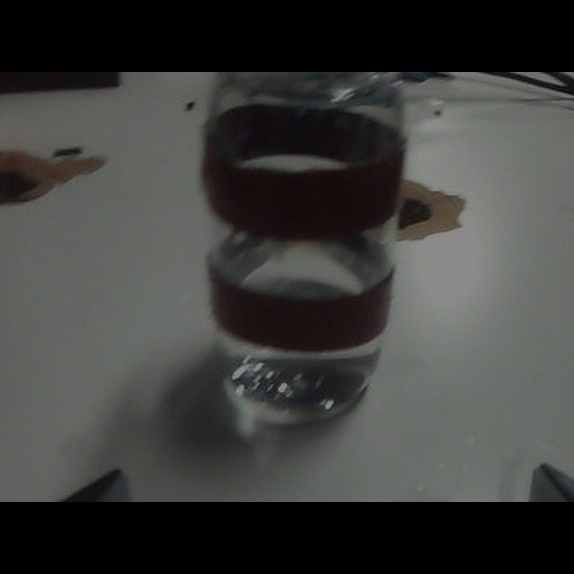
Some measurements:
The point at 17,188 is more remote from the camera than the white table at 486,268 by 8cm.
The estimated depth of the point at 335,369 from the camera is 23cm.
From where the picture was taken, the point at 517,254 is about 33cm away.
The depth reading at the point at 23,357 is 28cm.
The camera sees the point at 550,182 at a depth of 39cm.
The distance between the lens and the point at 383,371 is 26cm.
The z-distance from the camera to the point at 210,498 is 22cm.
